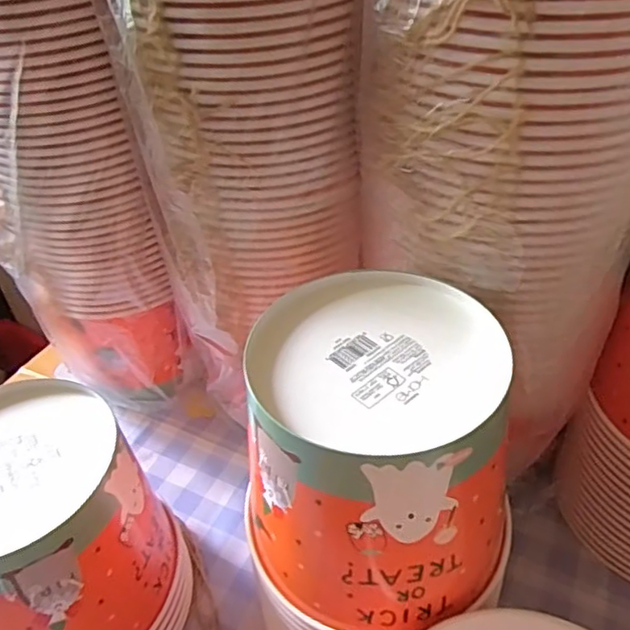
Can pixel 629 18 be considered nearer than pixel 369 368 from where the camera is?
Yes

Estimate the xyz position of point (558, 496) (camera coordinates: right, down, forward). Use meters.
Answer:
(0.200, 0.148, 0.502)

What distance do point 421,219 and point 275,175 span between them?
0.309 feet

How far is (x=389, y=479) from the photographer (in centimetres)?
25.8

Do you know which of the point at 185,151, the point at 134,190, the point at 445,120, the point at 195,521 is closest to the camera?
the point at 445,120

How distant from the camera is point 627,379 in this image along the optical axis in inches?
15.55

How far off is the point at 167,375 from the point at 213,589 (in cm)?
20.7

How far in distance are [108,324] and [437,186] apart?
34.7 cm

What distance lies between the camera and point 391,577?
29.6 cm

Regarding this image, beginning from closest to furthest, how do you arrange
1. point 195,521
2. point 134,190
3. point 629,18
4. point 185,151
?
point 629,18 < point 185,151 < point 134,190 < point 195,521

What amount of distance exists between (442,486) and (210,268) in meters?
0.228

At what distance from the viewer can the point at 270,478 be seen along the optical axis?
0.296 m

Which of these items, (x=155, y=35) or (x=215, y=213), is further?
(x=215, y=213)

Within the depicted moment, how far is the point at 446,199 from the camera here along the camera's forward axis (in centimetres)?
31.3

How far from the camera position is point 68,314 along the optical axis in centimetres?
53.4

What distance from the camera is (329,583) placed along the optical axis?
1.011 feet

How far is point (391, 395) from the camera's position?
29.1cm

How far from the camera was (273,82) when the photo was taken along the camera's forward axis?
0.329m

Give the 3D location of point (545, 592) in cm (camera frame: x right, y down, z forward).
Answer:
(17.1, 20.5, 45.8)

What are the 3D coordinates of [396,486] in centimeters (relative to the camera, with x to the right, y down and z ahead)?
(3.5, 7.3, 26.1)

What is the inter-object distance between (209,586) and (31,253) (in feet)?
0.985

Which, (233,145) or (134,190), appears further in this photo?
(134,190)

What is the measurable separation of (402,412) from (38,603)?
0.757 feet
